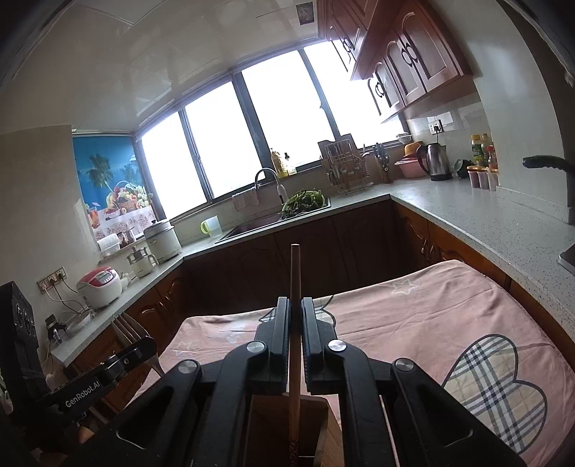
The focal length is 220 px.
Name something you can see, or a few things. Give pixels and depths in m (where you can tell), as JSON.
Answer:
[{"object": "holder", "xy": [322, 430], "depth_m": 0.120}, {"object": "wooden chopstick", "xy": [294, 272]}]

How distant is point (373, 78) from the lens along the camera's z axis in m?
1.18

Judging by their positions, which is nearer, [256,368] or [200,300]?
[256,368]

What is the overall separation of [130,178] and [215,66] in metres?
1.42

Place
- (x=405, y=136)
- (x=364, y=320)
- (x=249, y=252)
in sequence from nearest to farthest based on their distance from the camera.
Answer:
1. (x=364, y=320)
2. (x=249, y=252)
3. (x=405, y=136)

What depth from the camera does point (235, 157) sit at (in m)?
1.95

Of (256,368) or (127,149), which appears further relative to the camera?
(127,149)

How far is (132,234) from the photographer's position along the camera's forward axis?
65.19 inches

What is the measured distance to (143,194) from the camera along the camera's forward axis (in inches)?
78.21

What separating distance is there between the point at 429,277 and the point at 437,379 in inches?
10.59

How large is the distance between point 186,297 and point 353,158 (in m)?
1.54

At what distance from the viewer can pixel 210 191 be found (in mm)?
2081

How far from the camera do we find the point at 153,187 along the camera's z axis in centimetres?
211.3

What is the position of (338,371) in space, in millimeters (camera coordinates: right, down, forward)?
(17, 46, 70)

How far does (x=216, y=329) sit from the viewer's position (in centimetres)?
54.5

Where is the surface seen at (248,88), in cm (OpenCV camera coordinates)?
(-41.6, -151.2, 169.6)

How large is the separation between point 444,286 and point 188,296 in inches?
59.34

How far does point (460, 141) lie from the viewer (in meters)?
0.92
